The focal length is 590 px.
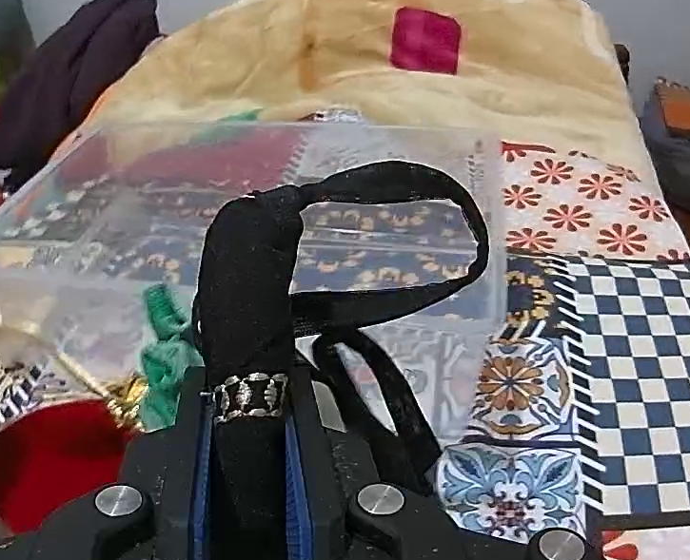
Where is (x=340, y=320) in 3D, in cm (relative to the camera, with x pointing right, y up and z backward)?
(-0.1, -1.0, -14.6)

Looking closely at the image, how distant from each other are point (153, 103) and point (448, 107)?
40.0cm

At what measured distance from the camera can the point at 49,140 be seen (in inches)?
31.60

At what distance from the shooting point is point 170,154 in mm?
370

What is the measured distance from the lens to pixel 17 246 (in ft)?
0.943

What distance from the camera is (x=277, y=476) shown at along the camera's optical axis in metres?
0.096

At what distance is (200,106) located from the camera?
725 mm

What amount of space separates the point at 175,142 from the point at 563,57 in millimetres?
528

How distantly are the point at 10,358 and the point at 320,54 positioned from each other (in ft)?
1.775

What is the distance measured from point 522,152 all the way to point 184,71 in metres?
0.479

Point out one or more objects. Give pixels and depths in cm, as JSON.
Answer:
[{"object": "bed", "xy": [675, 367], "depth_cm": 26.7}]

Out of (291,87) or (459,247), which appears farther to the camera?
(291,87)

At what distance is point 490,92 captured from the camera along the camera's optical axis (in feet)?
2.062

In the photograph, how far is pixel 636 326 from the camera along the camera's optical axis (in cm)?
29.1

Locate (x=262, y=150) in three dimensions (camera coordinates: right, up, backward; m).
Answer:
(-0.051, 0.082, -0.364)

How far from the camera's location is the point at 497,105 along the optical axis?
617 mm

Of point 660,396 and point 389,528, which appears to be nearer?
point 389,528

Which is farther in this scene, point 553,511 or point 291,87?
point 291,87
